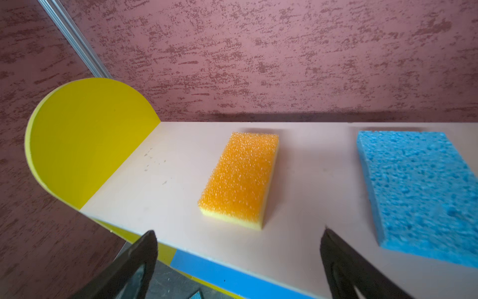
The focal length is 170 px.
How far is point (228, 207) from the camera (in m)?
0.17
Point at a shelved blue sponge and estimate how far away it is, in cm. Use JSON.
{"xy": [418, 189], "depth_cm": 14.5}
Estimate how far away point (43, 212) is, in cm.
47.2
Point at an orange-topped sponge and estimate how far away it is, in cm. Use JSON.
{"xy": [240, 178], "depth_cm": 19.2}
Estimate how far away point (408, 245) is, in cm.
12.4
